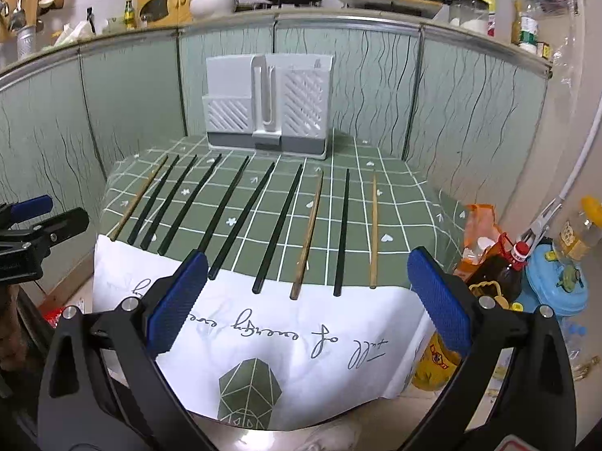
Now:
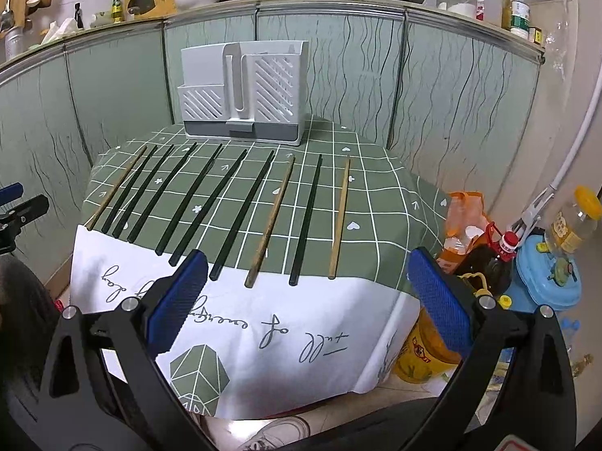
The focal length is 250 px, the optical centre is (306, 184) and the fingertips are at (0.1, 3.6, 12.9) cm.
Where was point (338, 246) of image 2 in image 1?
[376, 258]
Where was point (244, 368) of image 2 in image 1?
[297, 379]
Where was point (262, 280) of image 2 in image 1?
[306, 291]
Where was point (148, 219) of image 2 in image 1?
[178, 230]
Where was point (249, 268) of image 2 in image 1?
[292, 280]
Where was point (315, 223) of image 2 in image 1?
[351, 235]
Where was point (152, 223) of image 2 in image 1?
[183, 235]
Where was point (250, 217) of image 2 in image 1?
[287, 230]
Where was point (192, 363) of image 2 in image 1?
[244, 377]
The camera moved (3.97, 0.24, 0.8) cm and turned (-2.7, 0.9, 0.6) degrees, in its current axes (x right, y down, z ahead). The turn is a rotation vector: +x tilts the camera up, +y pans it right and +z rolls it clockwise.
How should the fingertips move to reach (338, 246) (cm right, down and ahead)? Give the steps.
Match in image 1: (376, 258)
Lens distortion: too large to triangulate
Depth by eye ~ 26.1 cm
Right of the camera ~ 3.5 cm
Down from the camera ~ 6.7 cm
Offset = (right, down, depth) - fingertips = (3.5, 6.7, 26.1) - (0.1, 3.6, 12.9) = (3.4, 3.1, 13.2) cm
Between the fingers? no
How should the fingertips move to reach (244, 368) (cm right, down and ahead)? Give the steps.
Match in image 1: (297, 379)
Lens distortion: too large to triangulate
Depth by eye ~ 15.0 cm
Right of the camera ~ -4.8 cm
Down from the camera ~ 14.3 cm
Offset = (right, down, depth) - fingertips = (-4.8, 14.3, 15.0) - (0.1, 3.6, 12.9) = (-4.9, 10.7, 2.1) cm
Between the fingers? no
